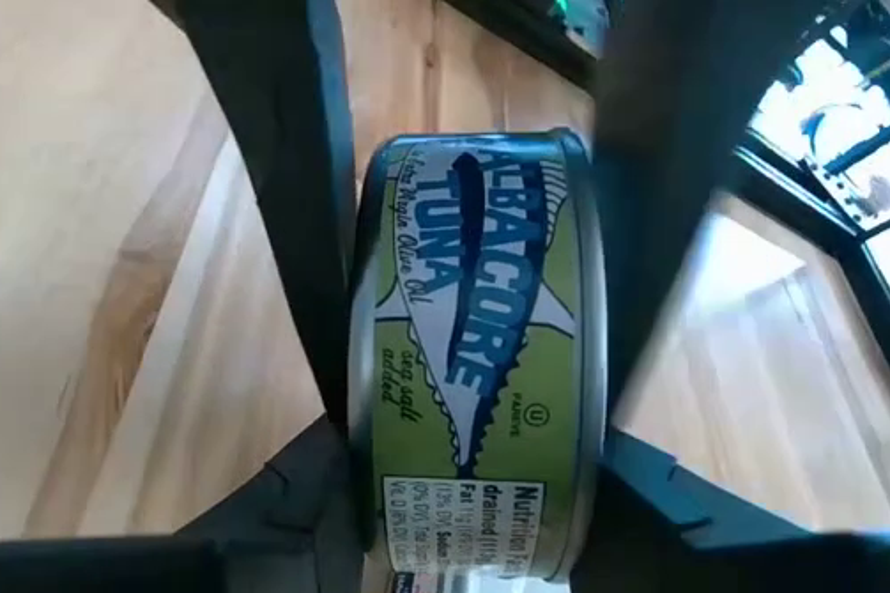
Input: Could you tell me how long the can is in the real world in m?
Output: approx. 0.067 m
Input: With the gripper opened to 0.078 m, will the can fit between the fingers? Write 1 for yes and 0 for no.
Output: 1
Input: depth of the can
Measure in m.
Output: approx. 0.075 m
